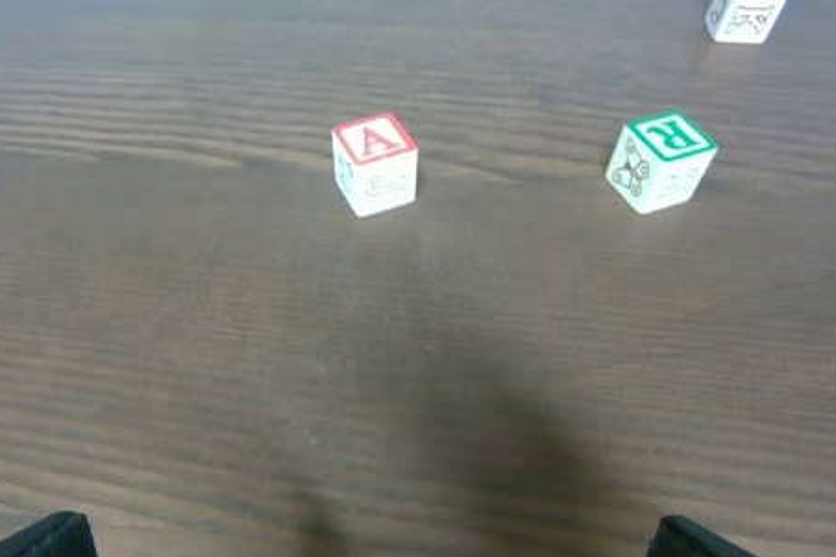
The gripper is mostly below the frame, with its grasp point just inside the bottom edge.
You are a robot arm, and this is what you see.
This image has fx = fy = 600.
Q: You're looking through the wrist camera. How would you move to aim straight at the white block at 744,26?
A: Right 22.3 cm, up 8.0 cm.
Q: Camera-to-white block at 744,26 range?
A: 34.9 cm.
